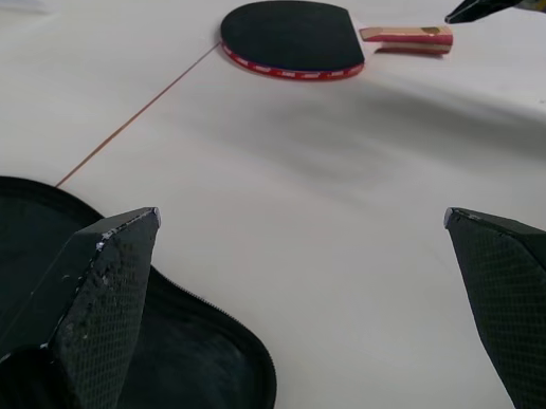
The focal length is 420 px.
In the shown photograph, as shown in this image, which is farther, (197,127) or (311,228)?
(197,127)

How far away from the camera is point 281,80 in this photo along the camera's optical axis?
1.296 ft

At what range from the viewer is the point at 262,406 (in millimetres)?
204

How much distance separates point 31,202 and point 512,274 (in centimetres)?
27.9

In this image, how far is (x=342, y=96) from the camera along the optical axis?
388 mm

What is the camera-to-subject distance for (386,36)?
17.44 inches

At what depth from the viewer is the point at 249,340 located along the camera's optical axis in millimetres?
220

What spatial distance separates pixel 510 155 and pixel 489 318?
0.323 meters

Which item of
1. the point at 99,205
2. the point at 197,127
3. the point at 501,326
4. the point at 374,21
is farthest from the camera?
the point at 374,21

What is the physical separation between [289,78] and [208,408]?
0.971 ft

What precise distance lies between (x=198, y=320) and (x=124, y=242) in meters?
0.159

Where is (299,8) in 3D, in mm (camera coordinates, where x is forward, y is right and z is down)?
(475, 31, -226)

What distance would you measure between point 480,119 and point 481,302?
1.149 feet

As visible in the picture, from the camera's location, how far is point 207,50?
417 mm

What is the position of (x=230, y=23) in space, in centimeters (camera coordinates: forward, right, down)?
(43.9, -4.6, -19.3)

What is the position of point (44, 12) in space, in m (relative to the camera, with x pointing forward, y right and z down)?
(0.432, -0.244, -0.206)

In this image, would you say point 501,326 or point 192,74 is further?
point 192,74

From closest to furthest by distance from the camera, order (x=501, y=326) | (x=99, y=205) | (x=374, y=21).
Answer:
(x=501, y=326) → (x=99, y=205) → (x=374, y=21)

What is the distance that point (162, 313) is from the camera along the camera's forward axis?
23.0 cm

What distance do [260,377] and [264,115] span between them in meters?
0.217

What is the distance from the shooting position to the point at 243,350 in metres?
0.218

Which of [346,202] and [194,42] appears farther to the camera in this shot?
[194,42]

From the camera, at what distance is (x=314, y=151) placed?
329mm
